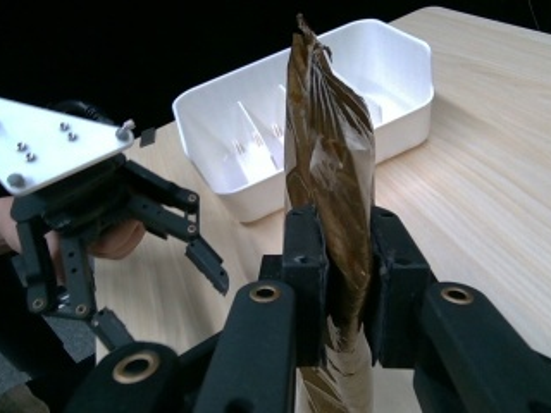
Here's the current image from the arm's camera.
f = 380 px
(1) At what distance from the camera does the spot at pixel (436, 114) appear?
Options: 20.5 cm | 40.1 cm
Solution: 40.1 cm
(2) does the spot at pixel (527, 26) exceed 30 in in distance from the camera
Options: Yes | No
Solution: Yes
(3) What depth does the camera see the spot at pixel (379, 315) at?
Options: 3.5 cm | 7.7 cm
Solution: 7.7 cm
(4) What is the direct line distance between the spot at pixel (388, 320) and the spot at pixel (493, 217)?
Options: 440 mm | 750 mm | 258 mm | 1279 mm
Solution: 258 mm
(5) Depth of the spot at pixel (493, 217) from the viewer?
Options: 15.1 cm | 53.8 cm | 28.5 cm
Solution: 28.5 cm
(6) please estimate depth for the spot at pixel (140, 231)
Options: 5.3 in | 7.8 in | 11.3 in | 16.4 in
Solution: 11.3 in
